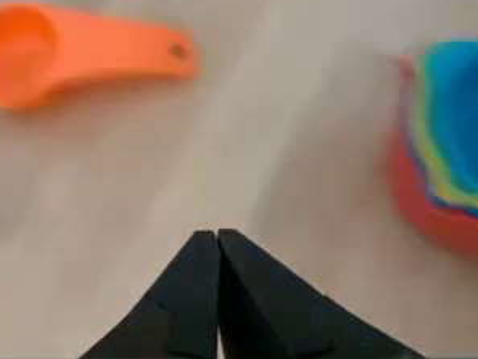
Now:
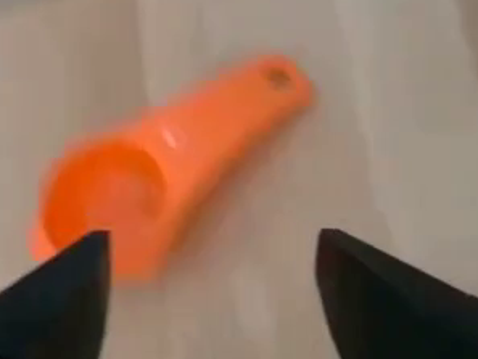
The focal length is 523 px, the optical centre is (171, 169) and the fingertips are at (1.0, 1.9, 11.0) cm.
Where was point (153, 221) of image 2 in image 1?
[31, 79]
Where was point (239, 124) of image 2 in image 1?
[132, 61]
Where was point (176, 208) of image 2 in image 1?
[51, 81]
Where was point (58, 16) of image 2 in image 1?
out of view
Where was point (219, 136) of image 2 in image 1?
[115, 59]
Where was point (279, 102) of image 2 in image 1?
[164, 67]
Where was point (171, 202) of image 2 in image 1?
[51, 76]
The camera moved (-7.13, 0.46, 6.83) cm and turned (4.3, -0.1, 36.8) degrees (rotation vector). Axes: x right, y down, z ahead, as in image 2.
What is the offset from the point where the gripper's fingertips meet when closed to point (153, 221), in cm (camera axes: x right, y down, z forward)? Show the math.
In image 1: (31, 79)
Lens distortion: small
Without the rotation = (31, 79) rotated by (-4.3, 0.1, -36.8) degrees = (19, 217)
Disparity in x = 19 - 153 = -134 px
Pixels from centre = 19 - 171 = -152 px
Depth = (focal length · move right - pixels from centre · move ahead) / disparity = (523 · (-7.13) - (-152) · 6.83) / (-134) = (-3728.99 - (-1038.16)) / (-134) = -2690.83 / (-134) = 20.1 cm
Right of the camera = (x - centre x) · depth / focal length = (153 - 171) · 20.1 / 523 = -0.7 cm
Down from the camera = (y - centre y) · depth / focal length = (221 - 169) · 20.1 / 523 = 2.0 cm
Offset = (right, down, depth) - fingertips = (-0.7, 2.0, 20.1) - (1.0, 1.9, 11.0) = (-1.7, 0.1, 9.1) cm
Between the fingers? no
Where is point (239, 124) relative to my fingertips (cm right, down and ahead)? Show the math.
In image 1: (132, 61)
Lens distortion: small
Without the rotation = (132, 61) rotated by (-4.3, 0.1, -36.8) degrees = (89, 143)
Disparity in x = 89 - 239 = -150 px
Pixels from centre = 89 - 171 = -82 px
Depth = (focal length · move right - pixels from centre · move ahead) / disparity = (523 · (-7.13) - (-82) · 6.83) / (-150) = (-3728.99 - (-560.06)) / (-150) = -3168.93 / (-150) = 21.1 cm
Right of the camera = (x - centre x) · depth / focal length = (239 - 171) · 21.1 / 523 = 2.7 cm
Down from the camera = (y - centre y) · depth / focal length = (124 - 169) · 21.1 / 523 = -1.8 cm
Offset = (right, down, depth) - fingertips = (2.7, -1.8, 21.1) - (1.0, 1.9, 11.0) = (1.7, -3.7, 10.1) cm
Between the fingers? no
